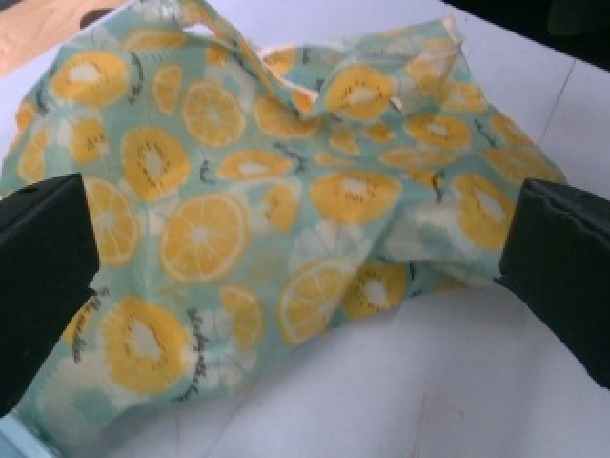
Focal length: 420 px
The camera sees point (63, 390) at a depth of one hundred seventy-three millimetres.
The direct distance between point (578, 237) and point (63, 390) works out to one hundred ninety-five millimetres.
In camera coordinates, point (467, 212) has a depth of two hundred twelve millimetres.
